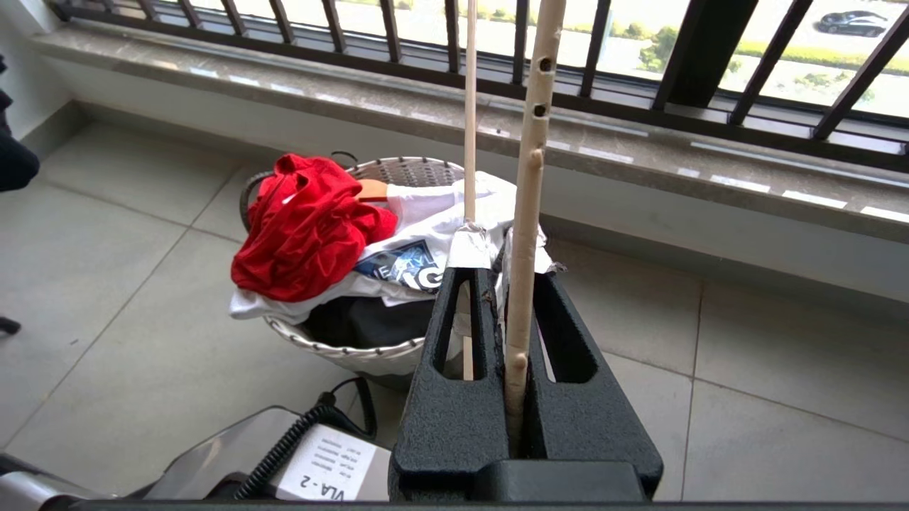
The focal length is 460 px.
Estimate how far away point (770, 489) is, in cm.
76.3
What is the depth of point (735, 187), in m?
0.77
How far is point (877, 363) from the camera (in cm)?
85.2
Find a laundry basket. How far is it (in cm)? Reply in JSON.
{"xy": [386, 364], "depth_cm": 60.4}
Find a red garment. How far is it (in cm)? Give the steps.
Location: (314, 229)
Opposite edges: (252, 290), (352, 178)
Size in pixels = √((352 - 252)² + (290 - 178)²) = 150 px
Real size ≈ 20.3 cm
Depth = focal length × real size / size in pixels = 460 × 20.3 / 150 = 62.3 cm
